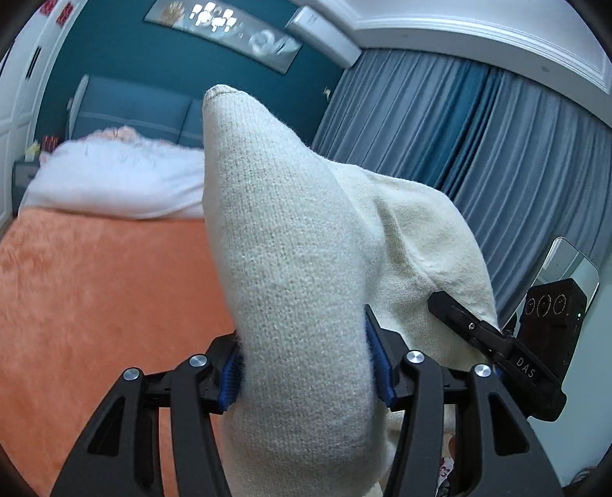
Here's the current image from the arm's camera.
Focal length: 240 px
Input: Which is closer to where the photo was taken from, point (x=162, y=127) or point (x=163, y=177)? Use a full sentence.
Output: Checking point (x=162, y=127) against point (x=163, y=177), the one with less depth is point (x=163, y=177).
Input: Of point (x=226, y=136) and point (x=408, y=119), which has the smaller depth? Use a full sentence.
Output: Between point (x=408, y=119) and point (x=226, y=136), the nearer to the camera turns out to be point (x=226, y=136).
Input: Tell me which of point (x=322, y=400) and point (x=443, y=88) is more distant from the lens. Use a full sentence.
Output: For point (x=322, y=400) versus point (x=443, y=88), the deeper object is point (x=443, y=88).
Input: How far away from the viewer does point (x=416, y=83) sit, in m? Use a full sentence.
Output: The camera's distance to point (x=416, y=83) comes out to 1.43 m.
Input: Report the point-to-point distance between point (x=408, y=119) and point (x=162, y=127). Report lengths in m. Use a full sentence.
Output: Point (x=162, y=127) lies at a distance from point (x=408, y=119) of about 1.81 m.
